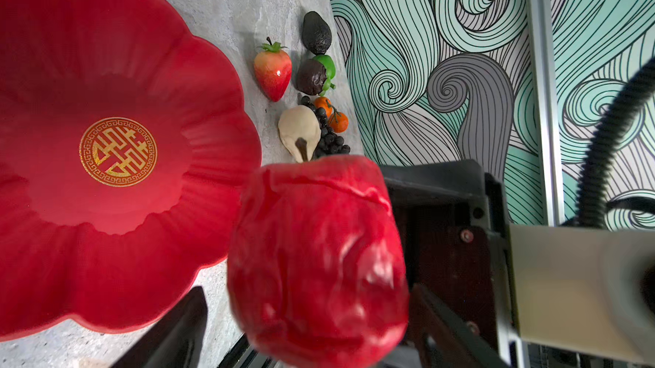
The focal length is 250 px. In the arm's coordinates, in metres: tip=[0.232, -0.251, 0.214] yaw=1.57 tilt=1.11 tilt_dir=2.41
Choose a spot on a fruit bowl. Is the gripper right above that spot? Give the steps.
Fruit bowl: pixel (55, 40)
Spot straight below the gripper: (305, 296)
Offset right in the picture: about -0.067 m
Offset up in the picture: about 0.150 m
Picture right, in the arm's axes = (cos(yaw), sin(yaw)) = (cos(1.57), sin(1.57)) = (0.001, 1.000)
Picture up, in the arm's axes = (-sin(yaw), cos(yaw)) = (-1.000, 0.001)
Move = offset right * picture right + offset up * picture up = -0.067 * (0.001, 1.000) + 0.150 * (-1.000, 0.001) = (-0.150, -0.067) m
New position = tip + move = (0.232, -0.251) + (-0.150, -0.067) = (0.082, -0.318) m
Length of the move = sqrt((-0.150)^2 + (-0.067)^2) = 0.164 m
Lined up (within 0.02 m)? 0.164 >= 0.02, so no
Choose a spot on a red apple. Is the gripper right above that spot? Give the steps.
Red apple: pixel (315, 258)
Spot straight below the gripper: (305, 296)
Offset right in the picture: about -0.019 m, ignoring height (the point only appears right of the landing spot because of the viewpoint)
Offset up in the picture: about 0.015 m
Picture right, in the arm's axes = (cos(yaw), sin(yaw)) = (cos(1.57), sin(1.57)) = (0.001, 1.000)
Picture up, in the arm's axes = (-sin(yaw), cos(yaw)) = (-1.000, 0.001)
Move = offset right * picture right + offset up * picture up = -0.019 * (0.001, 1.000) + 0.015 * (-1.000, 0.001) = (-0.015, -0.019) m
New position = tip + move = (0.232, -0.251) + (-0.015, -0.019) = (0.217, -0.270) m
Length of the move = sqrt((-0.015)^2 + (-0.019)^2) = 0.024 m
Lined up (within 0.02 m)? 0.024 >= 0.02, so no
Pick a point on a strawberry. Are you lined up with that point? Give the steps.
Strawberry: pixel (272, 73)
Spot straight below the gripper: (305, 296)
Offset right in the picture: about 0.146 m, ignoring height (the point only appears left of the landing spot because of the viewpoint)
Offset up in the picture: about 0.224 m
Picture right, in the arm's axes = (cos(yaw), sin(yaw)) = (cos(1.57), sin(1.57)) = (0.001, 1.000)
Picture up, in the arm's axes = (-sin(yaw), cos(yaw)) = (-1.000, 0.001)
Move = offset right * picture right + offset up * picture up = 0.146 * (0.001, 1.000) + 0.224 * (-1.000, 0.001) = (-0.224, 0.146) m
New position = tip + move = (0.232, -0.251) + (-0.224, 0.146) = (0.008, -0.105) m
Length of the move = sqrt((-0.224)^2 + 0.146^2) = 0.267 m
Lined up (within 0.02 m)? 0.267 >= 0.02, so no
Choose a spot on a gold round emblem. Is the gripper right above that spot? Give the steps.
Gold round emblem: pixel (117, 151)
Spot straight below the gripper: (305, 296)
Offset right in the picture: about -0.010 m
Offset up in the picture: about 0.086 m
Picture right, in the arm's axes = (cos(yaw), sin(yaw)) = (cos(1.57), sin(1.57)) = (0.001, 1.000)
Picture up, in the arm's axes = (-sin(yaw), cos(yaw)) = (-1.000, 0.001)
Move = offset right * picture right + offset up * picture up = -0.010 * (0.001, 1.000) + 0.086 * (-1.000, 0.001) = (-0.086, -0.010) m
New position = tip + move = (0.232, -0.251) + (-0.086, -0.010) = (0.146, -0.261) m
Length of the move = sqrt((-0.086)^2 + (-0.010)^2) = 0.087 m
Lined up (within 0.02 m)? 0.087 >= 0.02, so no
